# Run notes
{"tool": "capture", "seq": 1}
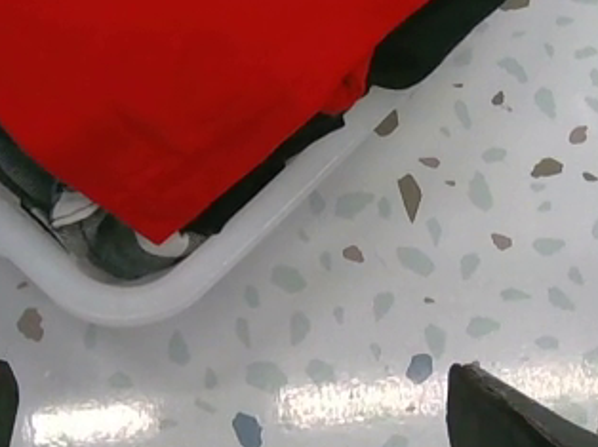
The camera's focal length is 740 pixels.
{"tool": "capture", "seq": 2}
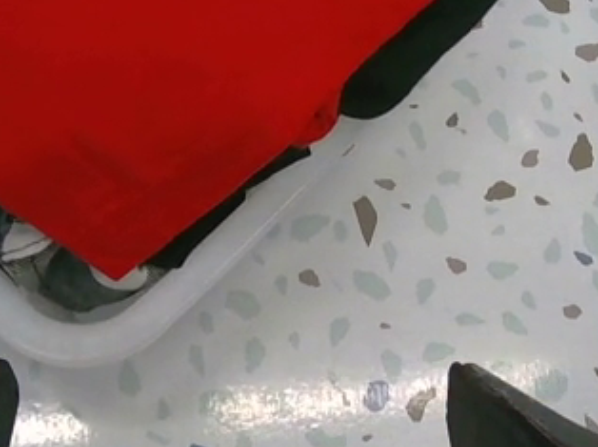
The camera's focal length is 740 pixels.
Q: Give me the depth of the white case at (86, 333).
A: 0.240 meters
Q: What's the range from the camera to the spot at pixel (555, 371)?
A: 0.377 meters
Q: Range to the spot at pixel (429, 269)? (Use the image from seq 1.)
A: 0.381 meters
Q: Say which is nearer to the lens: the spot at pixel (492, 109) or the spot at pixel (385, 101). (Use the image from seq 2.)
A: The spot at pixel (385, 101)
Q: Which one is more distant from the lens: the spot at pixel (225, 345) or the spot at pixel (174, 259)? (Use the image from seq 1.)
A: The spot at pixel (225, 345)
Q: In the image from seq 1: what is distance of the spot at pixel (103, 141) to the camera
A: 0.229 meters
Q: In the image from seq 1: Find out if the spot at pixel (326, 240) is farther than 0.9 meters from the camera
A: No
